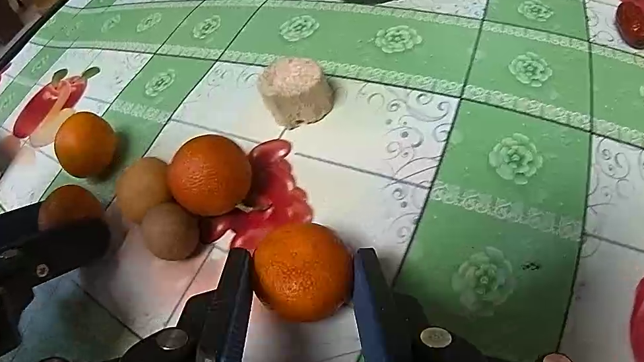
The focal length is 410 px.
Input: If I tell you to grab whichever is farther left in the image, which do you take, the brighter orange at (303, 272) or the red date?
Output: the brighter orange
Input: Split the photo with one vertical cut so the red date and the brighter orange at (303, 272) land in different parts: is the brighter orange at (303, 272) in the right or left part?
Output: left
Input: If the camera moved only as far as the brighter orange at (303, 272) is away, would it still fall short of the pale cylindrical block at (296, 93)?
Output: yes
